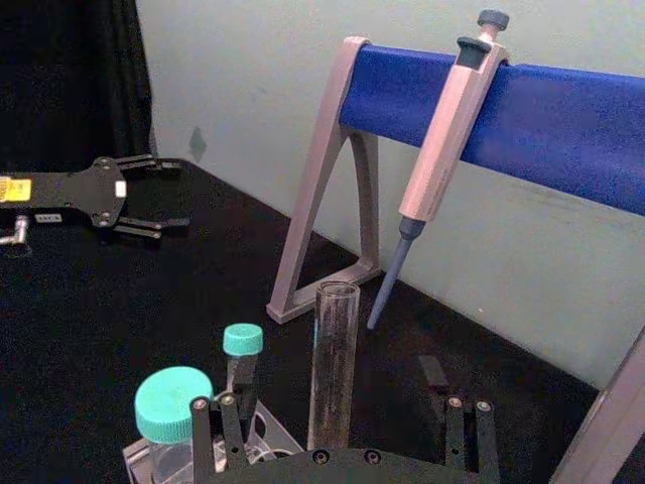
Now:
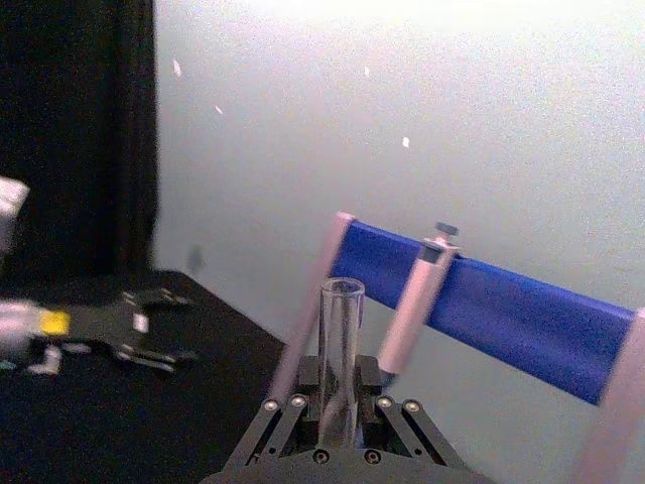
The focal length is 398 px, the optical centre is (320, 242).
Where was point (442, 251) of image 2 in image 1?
[487, 50]
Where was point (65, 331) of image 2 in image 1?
[28, 198]
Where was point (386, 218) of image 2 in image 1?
hidden
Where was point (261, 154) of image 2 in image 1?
[253, 0]
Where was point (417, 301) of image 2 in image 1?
[451, 124]
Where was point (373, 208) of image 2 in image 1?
[391, 44]
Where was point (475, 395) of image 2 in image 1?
[511, 256]
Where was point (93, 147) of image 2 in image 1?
[64, 20]
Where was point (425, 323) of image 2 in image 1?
[460, 156]
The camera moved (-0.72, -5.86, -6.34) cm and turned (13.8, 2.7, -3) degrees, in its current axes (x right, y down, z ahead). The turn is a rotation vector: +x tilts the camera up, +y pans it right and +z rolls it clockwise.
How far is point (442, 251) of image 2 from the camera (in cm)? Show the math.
Same point in image 1: (487, 50)
Lens distortion: small
Without the rotation = (487, 50) rotated by (-13.8, -2.7, 3) degrees = (460, 167)
Disparity in y = 167 − 251 = -84 px
Pixels from centre = 167 − 242 = -75 px
Depth = (focal length × move down − pixels from centre × move ahead) ÷ disparity = (398 × (-5.86) − (-75) × (-6.34)) ÷ (-84) = (-2332.28 − 475.5) ÷ (-84) = -2807.78 ÷ (-84) = 33.4 cm
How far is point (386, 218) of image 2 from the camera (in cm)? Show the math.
Same point in image 1: hidden, so can't triangulate
Depth ≈ 53.3 cm
